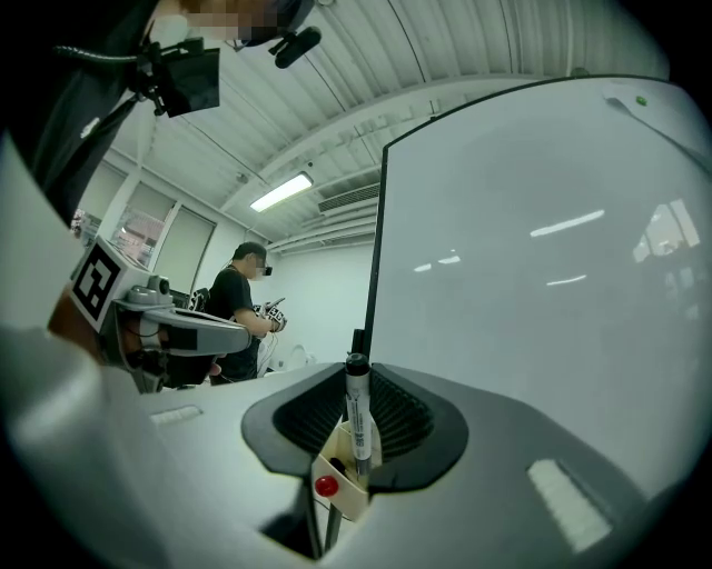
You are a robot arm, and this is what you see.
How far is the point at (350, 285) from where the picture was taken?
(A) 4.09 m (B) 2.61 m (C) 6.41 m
B

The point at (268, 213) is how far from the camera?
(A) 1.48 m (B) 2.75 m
B

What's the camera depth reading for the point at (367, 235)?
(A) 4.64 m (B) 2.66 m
B

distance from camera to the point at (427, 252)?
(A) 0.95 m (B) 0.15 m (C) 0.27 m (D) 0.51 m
C

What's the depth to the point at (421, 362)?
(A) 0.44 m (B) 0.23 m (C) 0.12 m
B

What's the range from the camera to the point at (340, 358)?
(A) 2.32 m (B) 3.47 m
A

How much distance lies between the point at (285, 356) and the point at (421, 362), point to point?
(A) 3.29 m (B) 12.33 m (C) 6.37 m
A

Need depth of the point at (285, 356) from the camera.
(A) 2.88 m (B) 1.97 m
A

